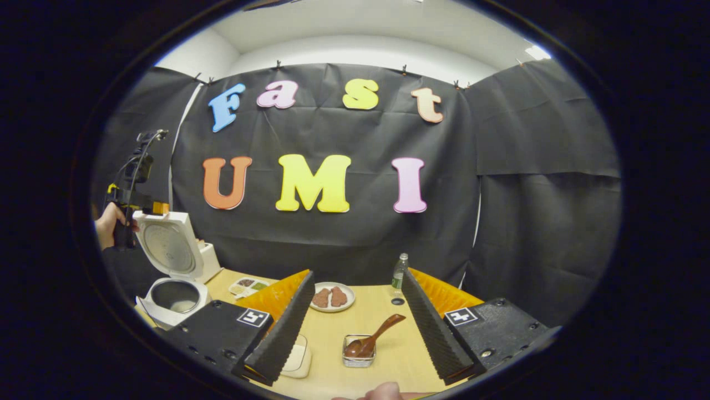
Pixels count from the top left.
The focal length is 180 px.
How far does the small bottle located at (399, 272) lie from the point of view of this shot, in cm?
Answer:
62.0 cm
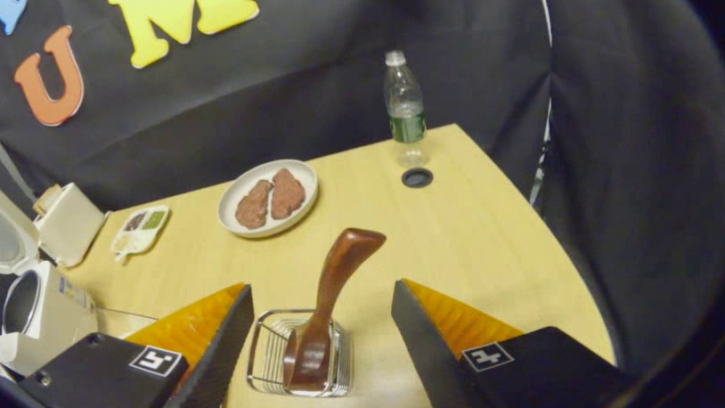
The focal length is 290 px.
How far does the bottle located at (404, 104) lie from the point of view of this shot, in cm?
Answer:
41.6 cm
